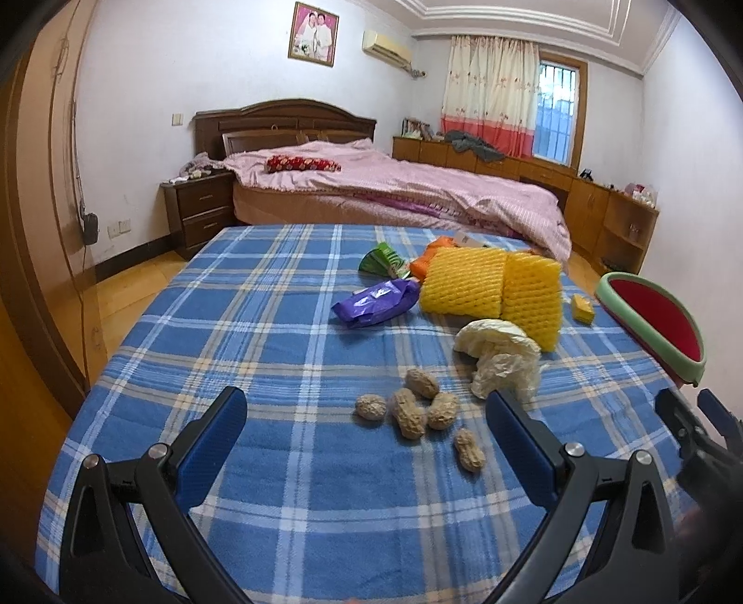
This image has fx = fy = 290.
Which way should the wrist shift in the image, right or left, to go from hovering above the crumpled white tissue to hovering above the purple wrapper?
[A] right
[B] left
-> [B] left
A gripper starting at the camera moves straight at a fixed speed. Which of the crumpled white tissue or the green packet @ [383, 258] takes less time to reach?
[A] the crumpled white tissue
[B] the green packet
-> [A] the crumpled white tissue
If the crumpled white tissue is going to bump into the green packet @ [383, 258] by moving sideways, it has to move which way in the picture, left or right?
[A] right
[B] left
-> [B] left
